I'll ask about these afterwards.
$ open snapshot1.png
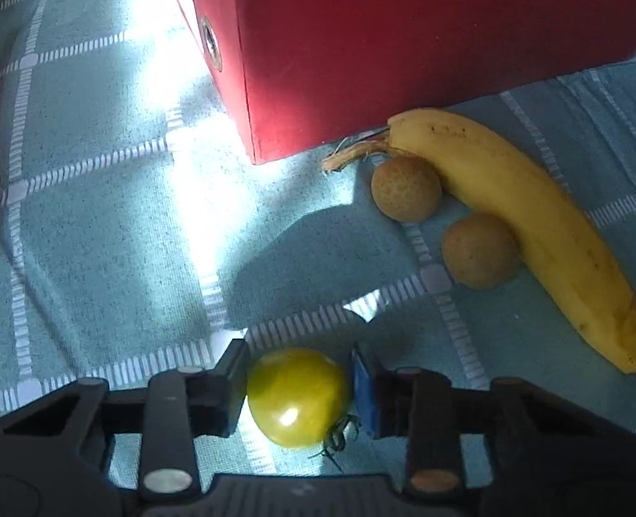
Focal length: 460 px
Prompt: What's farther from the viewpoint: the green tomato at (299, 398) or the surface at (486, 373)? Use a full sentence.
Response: Given the green tomato at (299, 398) and the surface at (486, 373), the farther one from the lens is the surface at (486, 373).

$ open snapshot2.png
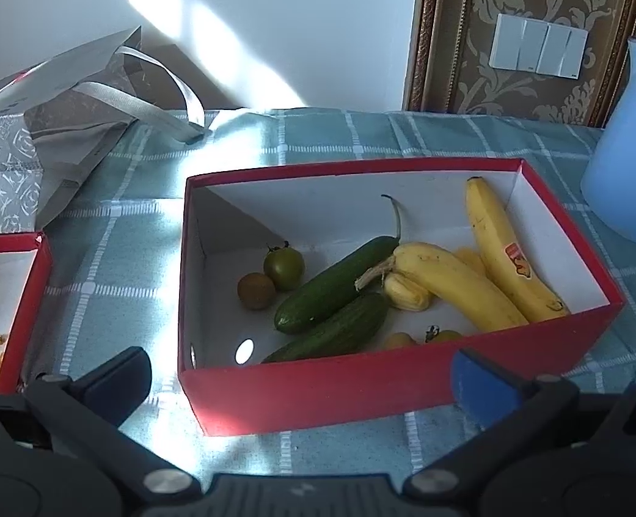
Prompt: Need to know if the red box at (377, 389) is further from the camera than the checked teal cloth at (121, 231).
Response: no

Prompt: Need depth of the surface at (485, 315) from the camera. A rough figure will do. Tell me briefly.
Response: The depth of the surface at (485, 315) is 339 mm.

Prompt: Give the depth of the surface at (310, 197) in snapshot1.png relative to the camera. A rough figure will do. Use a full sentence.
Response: The depth of the surface at (310, 197) in snapshot1.png is 198 mm.

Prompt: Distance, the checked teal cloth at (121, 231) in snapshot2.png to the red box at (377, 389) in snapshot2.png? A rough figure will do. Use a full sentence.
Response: distance from the checked teal cloth at (121, 231) in snapshot2.png to the red box at (377, 389) in snapshot2.png is roughly 301 mm

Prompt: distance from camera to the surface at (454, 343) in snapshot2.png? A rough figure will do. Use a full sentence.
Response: The surface at (454, 343) in snapshot2.png appears at a camera distance of 253 mm.

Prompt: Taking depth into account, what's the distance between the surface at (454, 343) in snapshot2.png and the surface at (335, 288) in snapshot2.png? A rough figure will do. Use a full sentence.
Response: The estimated distance from the surface at (335, 288) in snapshot2.png to the surface at (454, 343) in snapshot2.png is 124 mm.

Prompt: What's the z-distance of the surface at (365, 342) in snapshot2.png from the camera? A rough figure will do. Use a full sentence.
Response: The distance between the camera and the surface at (365, 342) in snapshot2.png comes out to 347 mm.

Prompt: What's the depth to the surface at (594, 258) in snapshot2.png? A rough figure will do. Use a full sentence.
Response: The surface at (594, 258) in snapshot2.png lies at roughly 305 mm from the camera.

